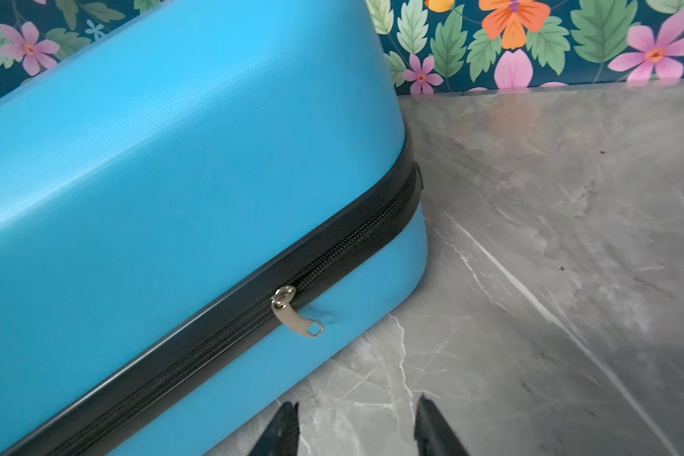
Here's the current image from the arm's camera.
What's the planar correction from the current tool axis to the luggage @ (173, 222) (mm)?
left: 69, then up: 45
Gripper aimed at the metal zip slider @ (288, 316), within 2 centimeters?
No.
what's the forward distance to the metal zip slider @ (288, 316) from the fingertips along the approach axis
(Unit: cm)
5.6
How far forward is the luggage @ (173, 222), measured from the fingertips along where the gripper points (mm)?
43
